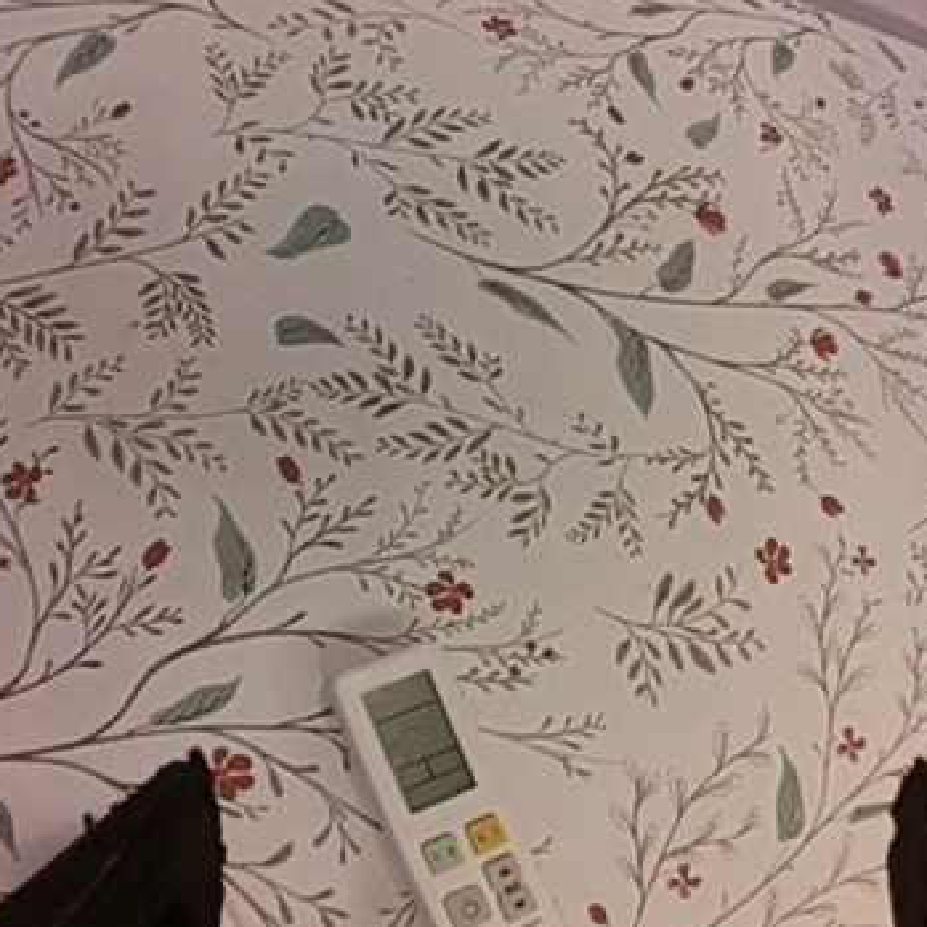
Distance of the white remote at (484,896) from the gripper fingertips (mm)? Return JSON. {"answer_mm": 167}
